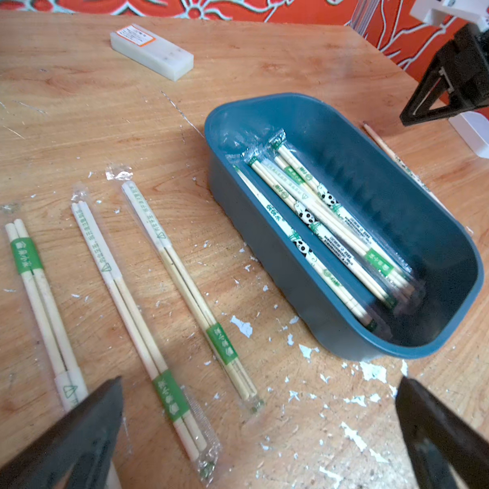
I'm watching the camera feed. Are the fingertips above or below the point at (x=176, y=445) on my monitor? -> Above
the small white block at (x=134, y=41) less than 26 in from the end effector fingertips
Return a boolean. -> True
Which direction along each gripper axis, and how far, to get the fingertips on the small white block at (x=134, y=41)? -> Left: 6.3 in, then up: 5.5 in, then forward: 14.4 in
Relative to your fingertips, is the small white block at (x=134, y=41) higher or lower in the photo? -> Higher
